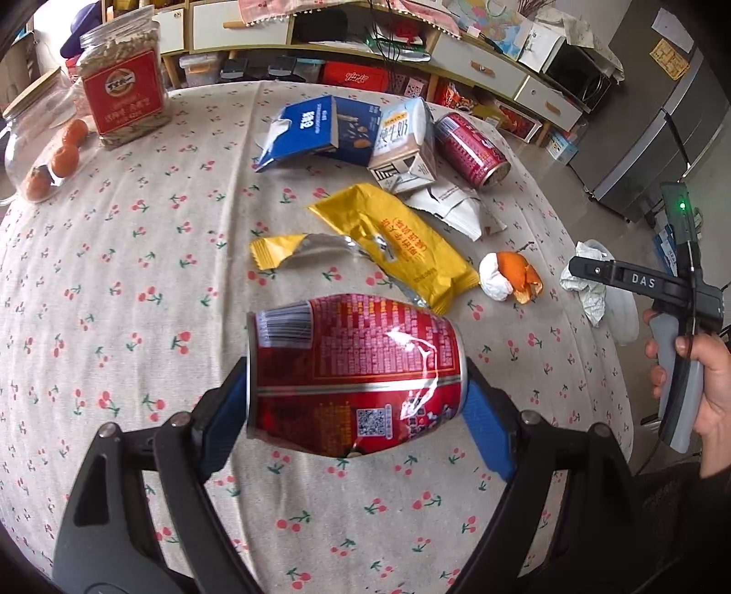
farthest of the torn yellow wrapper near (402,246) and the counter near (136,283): the torn yellow wrapper
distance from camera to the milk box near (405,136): 202 millimetres
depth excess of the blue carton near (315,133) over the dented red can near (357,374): 98 millimetres
